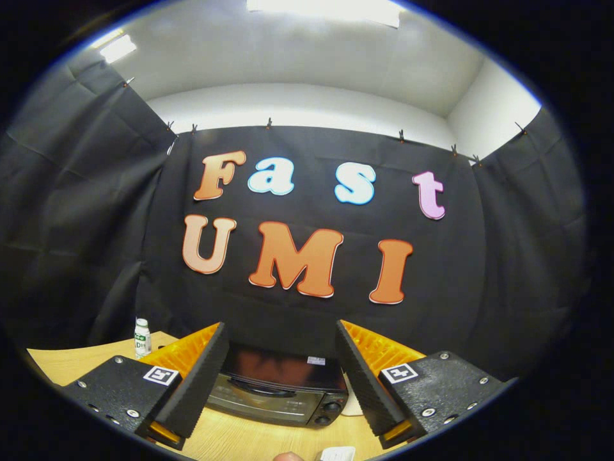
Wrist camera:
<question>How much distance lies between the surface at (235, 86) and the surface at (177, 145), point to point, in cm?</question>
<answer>194.9</answer>
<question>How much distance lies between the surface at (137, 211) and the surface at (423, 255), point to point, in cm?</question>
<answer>137.4</answer>
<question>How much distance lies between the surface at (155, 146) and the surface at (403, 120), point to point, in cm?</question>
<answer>253.9</answer>
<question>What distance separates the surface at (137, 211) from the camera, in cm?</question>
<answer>82.1</answer>
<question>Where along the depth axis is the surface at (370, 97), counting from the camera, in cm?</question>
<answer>209.7</answer>
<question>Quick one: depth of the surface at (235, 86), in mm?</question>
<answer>2081</answer>
